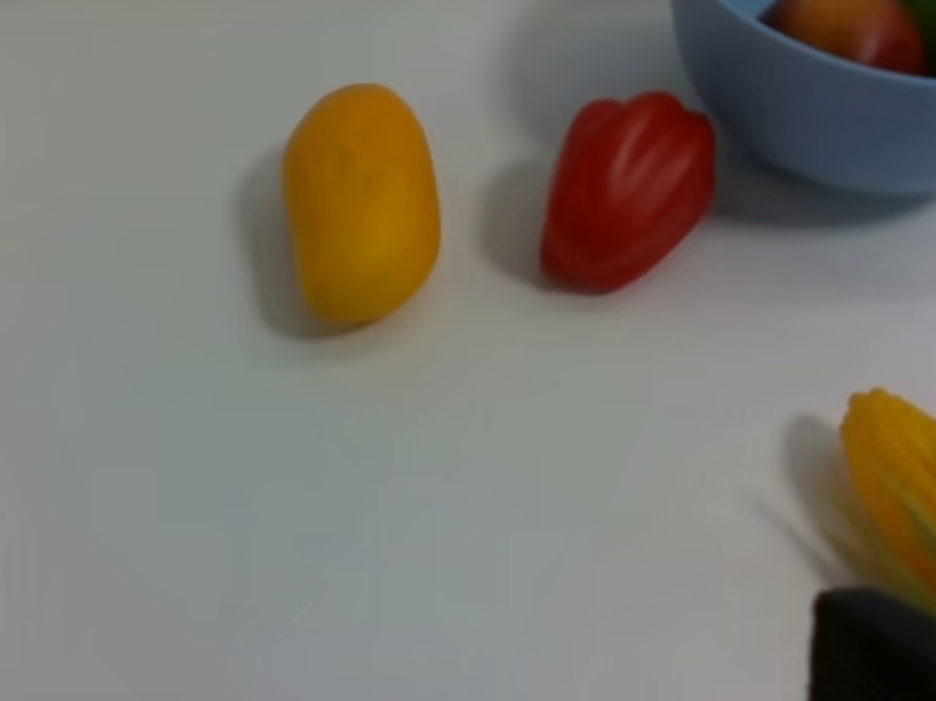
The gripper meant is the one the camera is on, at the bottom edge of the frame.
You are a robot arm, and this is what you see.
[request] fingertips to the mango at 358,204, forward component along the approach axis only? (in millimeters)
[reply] 285 mm
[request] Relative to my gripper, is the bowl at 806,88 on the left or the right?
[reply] right
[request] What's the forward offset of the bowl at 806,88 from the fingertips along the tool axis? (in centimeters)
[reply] 31.2 cm
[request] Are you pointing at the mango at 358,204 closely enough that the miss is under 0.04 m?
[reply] yes
